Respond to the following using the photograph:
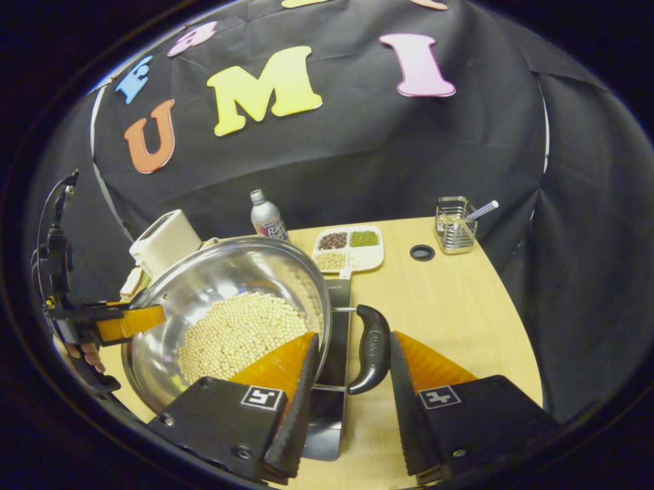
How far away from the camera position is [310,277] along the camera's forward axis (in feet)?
0.63

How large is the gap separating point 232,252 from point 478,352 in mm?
364

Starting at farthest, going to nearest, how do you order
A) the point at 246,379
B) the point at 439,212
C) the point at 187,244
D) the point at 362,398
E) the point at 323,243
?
the point at 187,244
the point at 323,243
the point at 439,212
the point at 362,398
the point at 246,379

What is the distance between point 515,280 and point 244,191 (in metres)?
1.14

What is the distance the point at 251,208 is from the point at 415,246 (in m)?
0.57

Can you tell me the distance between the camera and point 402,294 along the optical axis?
0.35m

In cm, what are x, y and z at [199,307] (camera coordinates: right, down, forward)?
(-16.2, 8.7, 23.2)

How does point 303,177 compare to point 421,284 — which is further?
point 303,177

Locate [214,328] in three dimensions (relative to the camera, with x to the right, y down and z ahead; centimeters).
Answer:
(-12.9, 10.3, 20.5)

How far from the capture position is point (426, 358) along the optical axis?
9.0 centimetres

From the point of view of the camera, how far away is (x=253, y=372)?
0.09 metres

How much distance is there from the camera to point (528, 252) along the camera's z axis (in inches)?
22.56

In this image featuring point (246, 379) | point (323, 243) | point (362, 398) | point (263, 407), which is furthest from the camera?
point (323, 243)

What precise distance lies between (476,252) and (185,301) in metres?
0.52

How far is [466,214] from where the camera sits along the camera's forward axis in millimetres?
384

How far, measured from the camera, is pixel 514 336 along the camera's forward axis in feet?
0.68

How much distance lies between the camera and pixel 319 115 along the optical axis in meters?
0.53

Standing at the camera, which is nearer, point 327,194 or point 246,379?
point 246,379

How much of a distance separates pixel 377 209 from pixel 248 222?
46.1 centimetres

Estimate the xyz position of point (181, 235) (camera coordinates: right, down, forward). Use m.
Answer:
(-0.484, -0.037, 0.607)

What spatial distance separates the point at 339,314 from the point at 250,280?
0.14 m

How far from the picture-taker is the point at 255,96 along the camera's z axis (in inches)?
19.70

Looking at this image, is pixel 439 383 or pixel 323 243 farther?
pixel 323 243
